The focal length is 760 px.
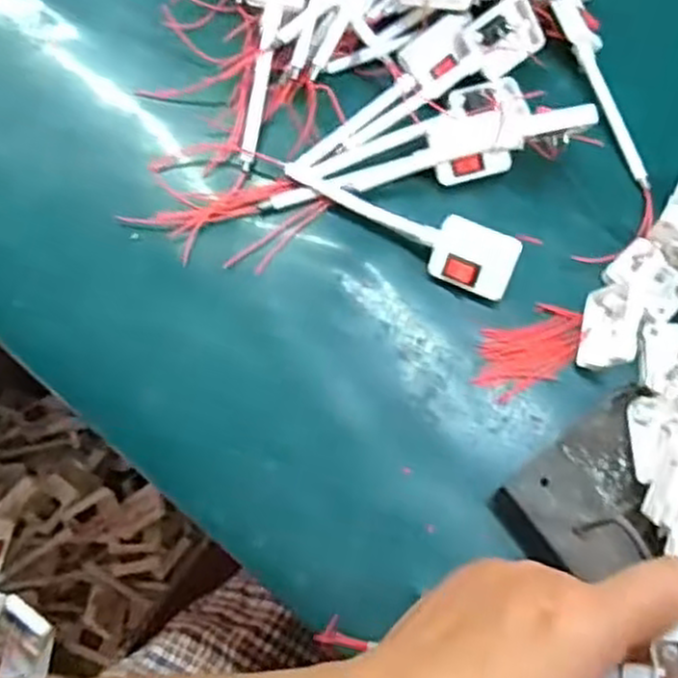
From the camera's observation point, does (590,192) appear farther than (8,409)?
No

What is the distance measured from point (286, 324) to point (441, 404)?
10.0cm

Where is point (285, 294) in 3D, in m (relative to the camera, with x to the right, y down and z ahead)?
(-0.030, -0.027, 0.452)

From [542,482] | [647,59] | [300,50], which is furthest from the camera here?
[647,59]

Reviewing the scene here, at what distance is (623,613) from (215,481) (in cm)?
23.2

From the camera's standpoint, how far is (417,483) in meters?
0.41

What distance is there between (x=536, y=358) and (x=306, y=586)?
175mm

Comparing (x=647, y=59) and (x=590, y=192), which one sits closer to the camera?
(x=590, y=192)

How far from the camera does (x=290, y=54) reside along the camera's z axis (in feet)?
1.61

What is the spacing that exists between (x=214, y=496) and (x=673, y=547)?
0.23 meters

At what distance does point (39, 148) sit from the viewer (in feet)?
1.63

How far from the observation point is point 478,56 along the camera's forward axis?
47.9 centimetres

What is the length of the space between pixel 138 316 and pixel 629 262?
0.943 ft

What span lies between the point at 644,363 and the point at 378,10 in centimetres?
28.2

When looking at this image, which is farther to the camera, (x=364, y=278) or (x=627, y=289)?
(x=364, y=278)

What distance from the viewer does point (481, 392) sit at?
0.43m

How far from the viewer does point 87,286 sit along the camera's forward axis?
0.46m

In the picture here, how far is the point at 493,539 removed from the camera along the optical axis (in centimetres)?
40.0

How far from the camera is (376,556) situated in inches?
15.74

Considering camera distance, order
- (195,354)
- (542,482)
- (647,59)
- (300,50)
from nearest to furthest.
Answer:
(542,482)
(195,354)
(300,50)
(647,59)

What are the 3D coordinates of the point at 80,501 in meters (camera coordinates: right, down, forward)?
(-0.235, 0.148, 0.753)

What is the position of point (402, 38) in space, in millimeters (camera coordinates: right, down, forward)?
(43, -200, 495)

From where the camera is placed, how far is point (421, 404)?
0.43 m
